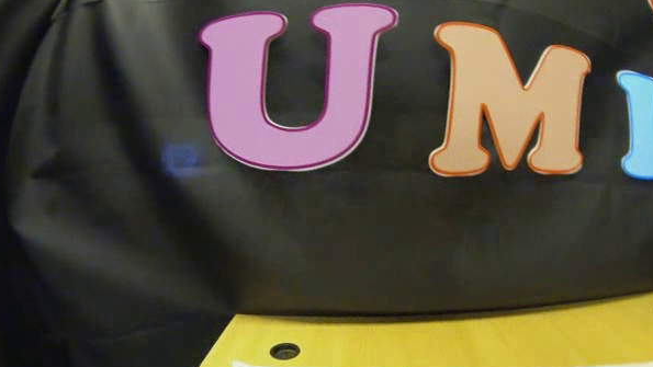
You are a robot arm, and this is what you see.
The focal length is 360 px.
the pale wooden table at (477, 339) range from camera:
49.0 cm
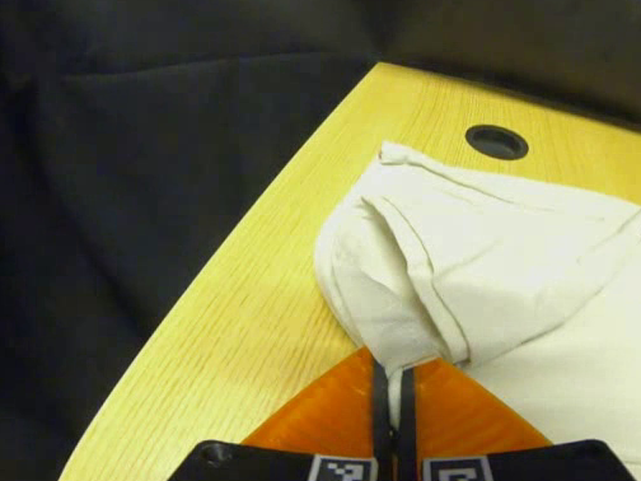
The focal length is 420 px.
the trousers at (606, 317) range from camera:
17.0 cm
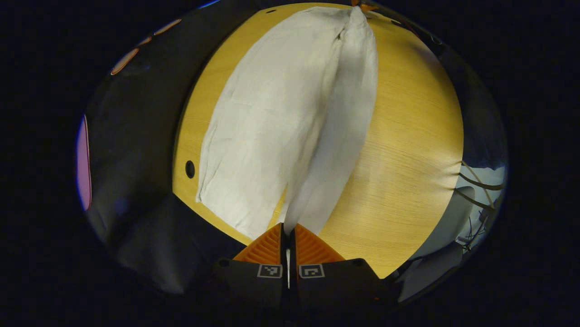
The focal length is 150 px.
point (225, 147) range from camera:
26.8 cm
